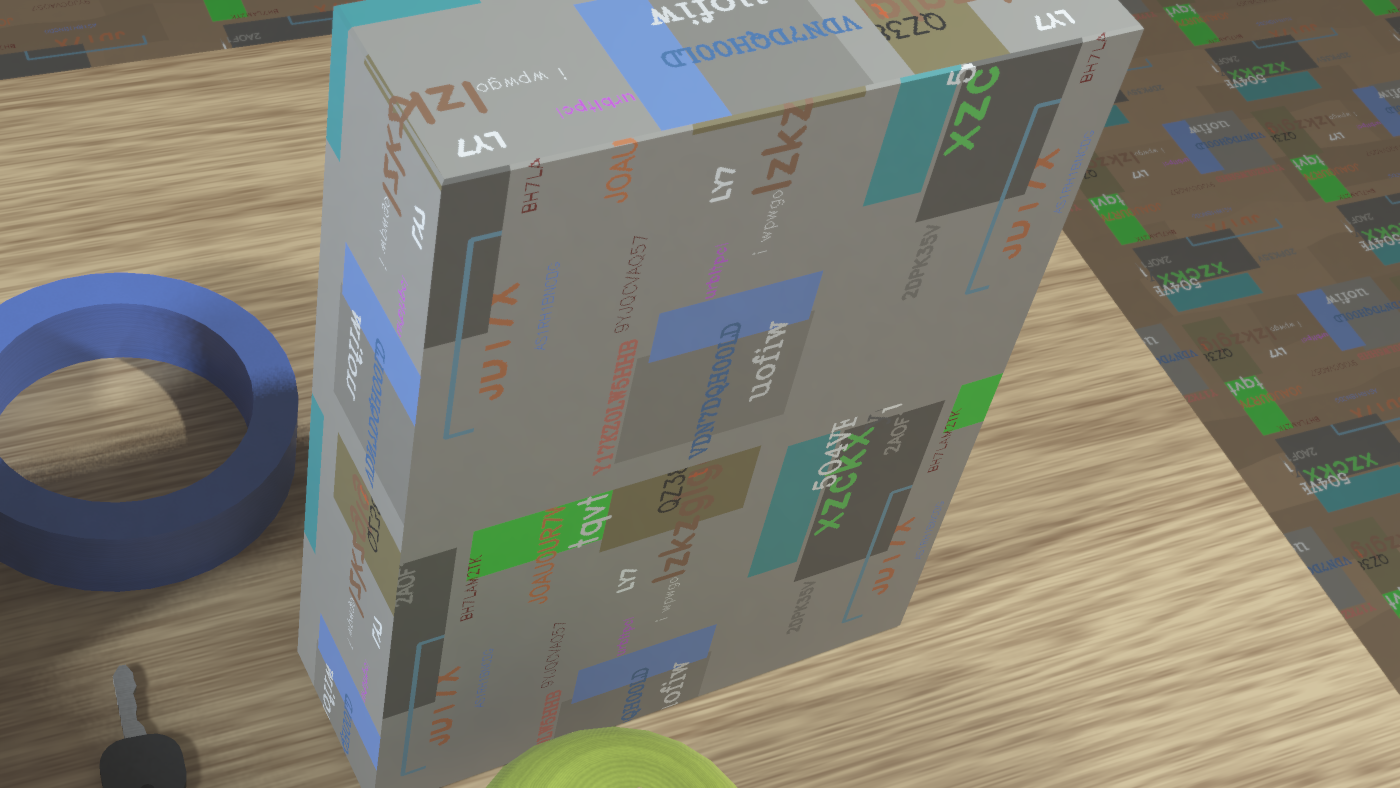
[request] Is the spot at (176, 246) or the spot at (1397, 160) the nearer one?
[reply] spot at (176, 246)
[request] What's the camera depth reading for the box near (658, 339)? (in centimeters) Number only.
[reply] 47.2
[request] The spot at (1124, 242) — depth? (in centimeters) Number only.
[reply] 175.2
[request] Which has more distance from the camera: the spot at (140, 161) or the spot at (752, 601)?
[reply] spot at (140, 161)
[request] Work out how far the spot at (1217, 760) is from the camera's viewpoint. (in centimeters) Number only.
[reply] 62.8
